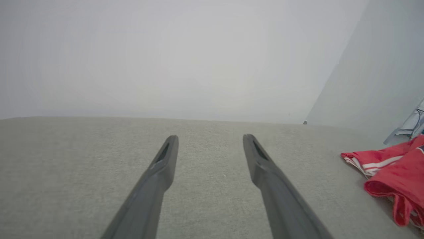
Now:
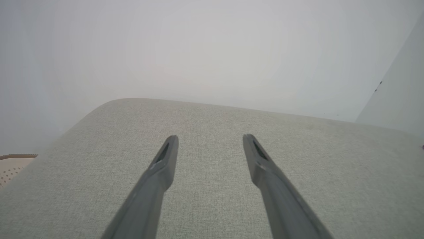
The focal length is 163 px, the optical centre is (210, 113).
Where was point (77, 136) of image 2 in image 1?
out of view
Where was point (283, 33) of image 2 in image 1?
[228, 24]
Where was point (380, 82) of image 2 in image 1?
[328, 79]
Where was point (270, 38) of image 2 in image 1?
[211, 29]
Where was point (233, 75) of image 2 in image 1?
[169, 78]
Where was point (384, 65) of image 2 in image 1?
[332, 61]
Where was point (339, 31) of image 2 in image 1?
[289, 23]
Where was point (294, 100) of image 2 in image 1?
[246, 103]
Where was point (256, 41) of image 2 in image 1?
[194, 33]
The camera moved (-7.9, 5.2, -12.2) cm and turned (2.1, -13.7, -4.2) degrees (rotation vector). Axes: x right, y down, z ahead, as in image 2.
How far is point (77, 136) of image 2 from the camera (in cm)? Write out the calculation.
In image 1: out of view, so can't triangulate
Depth ≈ 30.1 cm
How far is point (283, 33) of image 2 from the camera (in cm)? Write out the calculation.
In image 1: (228, 24)
Lens distortion: small
With the camera's turn undone = (228, 24) rotated by (-2.1, 13.7, 4.2) degrees = (275, 29)
Shift in x = 275 − 283 = -8 px, too small to triangulate
Depth ≈ 52.8 cm
